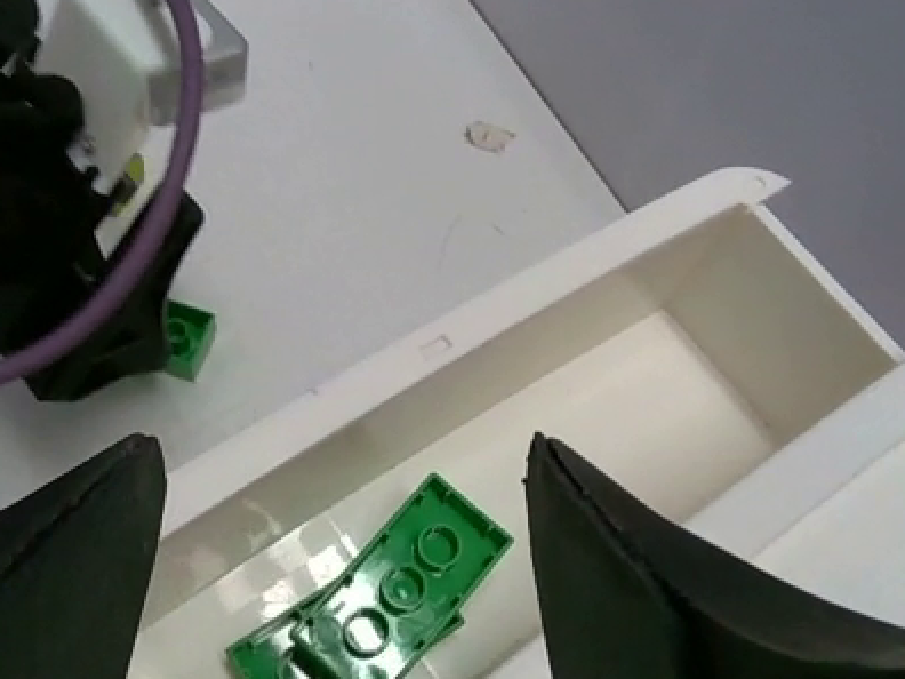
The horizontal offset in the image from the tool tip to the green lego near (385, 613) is 0.3 inches to the right.
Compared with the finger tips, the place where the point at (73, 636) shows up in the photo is lower.
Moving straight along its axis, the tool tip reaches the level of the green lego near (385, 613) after 0.9 inches.
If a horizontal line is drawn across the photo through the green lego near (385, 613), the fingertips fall above it.
